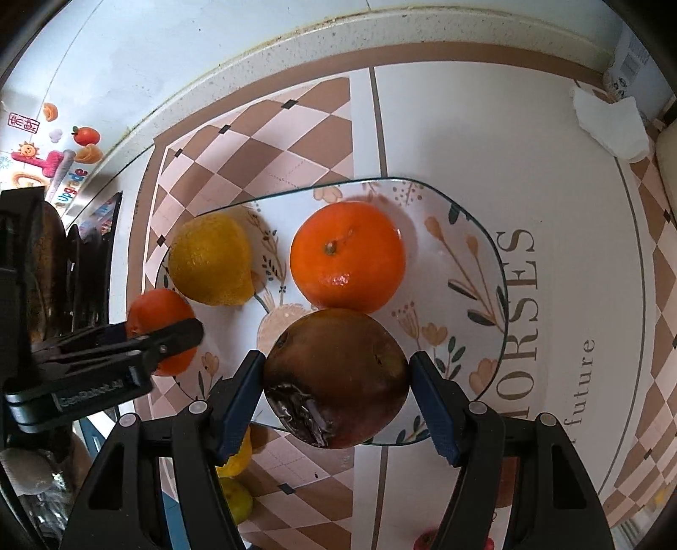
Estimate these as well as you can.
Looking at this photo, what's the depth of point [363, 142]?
17.7 cm

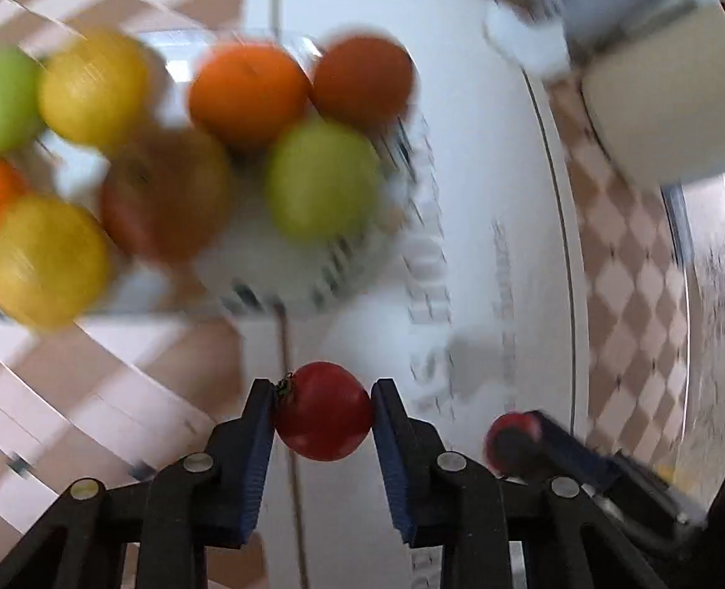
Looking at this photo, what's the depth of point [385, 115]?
16.9 cm

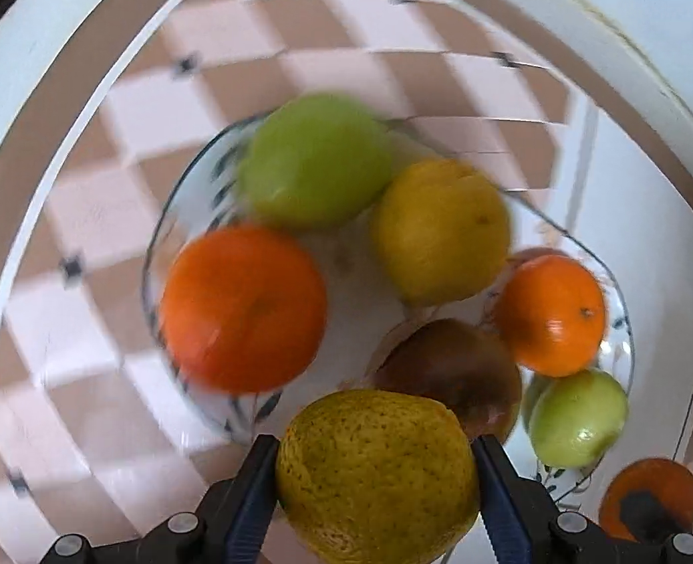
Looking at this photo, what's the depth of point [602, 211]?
25.2 cm

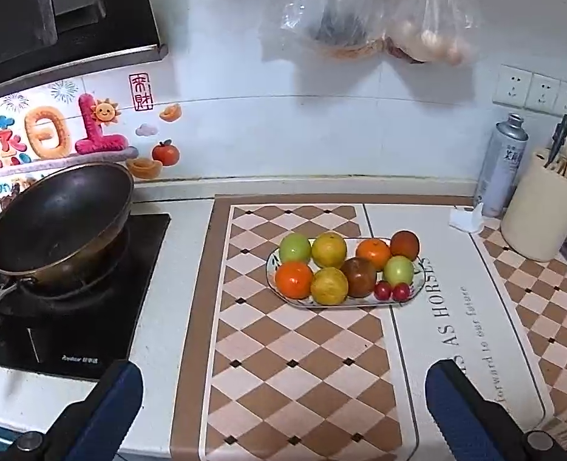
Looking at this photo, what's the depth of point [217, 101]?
69.1 cm

